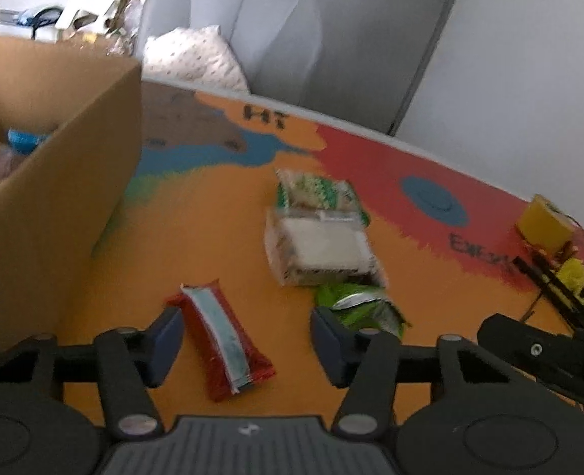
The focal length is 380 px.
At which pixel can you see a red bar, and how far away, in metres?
[225, 335], 0.185 metres

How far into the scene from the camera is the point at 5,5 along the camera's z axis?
4.532 feet

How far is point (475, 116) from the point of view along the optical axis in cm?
129.9

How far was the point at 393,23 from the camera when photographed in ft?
5.36

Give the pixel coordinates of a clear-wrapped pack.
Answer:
(321,248)

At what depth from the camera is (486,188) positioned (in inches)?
20.53

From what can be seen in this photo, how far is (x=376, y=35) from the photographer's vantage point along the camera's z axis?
1.68 metres

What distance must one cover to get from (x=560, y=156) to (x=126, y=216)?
1.08 meters

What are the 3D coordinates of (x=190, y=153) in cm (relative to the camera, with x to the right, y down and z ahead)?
(-9.2, -7.7, 32.8)

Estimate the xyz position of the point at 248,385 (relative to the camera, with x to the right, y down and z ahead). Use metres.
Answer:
(-0.021, 0.075, 0.179)

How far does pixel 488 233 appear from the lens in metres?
0.41

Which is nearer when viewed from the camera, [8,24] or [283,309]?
[283,309]

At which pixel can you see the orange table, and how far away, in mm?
(161, 250), 235 mm

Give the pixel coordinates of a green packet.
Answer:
(362, 304)

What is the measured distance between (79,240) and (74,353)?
0.328 ft

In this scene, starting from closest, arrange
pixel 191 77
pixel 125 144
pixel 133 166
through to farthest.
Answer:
pixel 125 144 → pixel 133 166 → pixel 191 77

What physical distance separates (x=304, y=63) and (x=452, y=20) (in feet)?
3.96

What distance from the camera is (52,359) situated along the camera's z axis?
0.249 feet

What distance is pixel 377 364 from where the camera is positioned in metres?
0.09

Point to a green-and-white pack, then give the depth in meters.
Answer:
[318, 190], 0.307 meters

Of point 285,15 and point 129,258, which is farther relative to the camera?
point 285,15

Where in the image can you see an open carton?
(39, 209)

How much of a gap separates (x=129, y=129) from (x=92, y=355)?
162 millimetres
